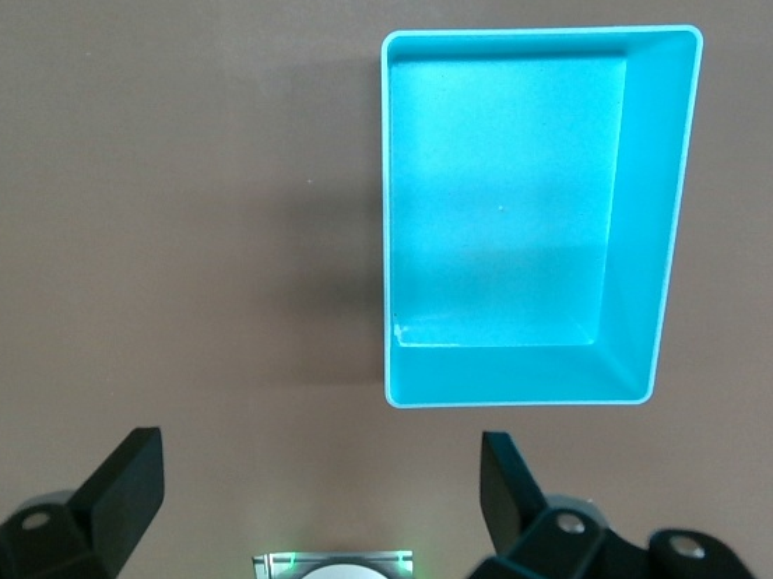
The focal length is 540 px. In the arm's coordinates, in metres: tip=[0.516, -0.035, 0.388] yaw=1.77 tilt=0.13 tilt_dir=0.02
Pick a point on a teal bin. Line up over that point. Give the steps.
Teal bin: at (537, 141)
Going straight down, the gripper lands at: (357, 212)
Error right in the image ≈ 0.175 m
Error up in the image ≈ 0.069 m
Image right, in the arm's axes = (cos(yaw), sin(yaw)) = (cos(1.77), sin(1.77)) = (-0.198, 0.980)
Image up, in the arm's axes = (-sin(yaw), cos(yaw)) = (-0.980, -0.198)
Move = error right × image right + error up × image up = 0.175 × (-0.198, 0.980) + 0.069 × (-0.980, -0.198) = (-0.102, 0.158) m
New position = tip + move = (0.516, -0.035) + (-0.102, 0.158) = (0.414, 0.123) m
Distance to move = √((-0.102)² + 0.158²) = 0.188 m
Lined up already (within 0.02 m)? 0.188 ≥ 0.02, so no
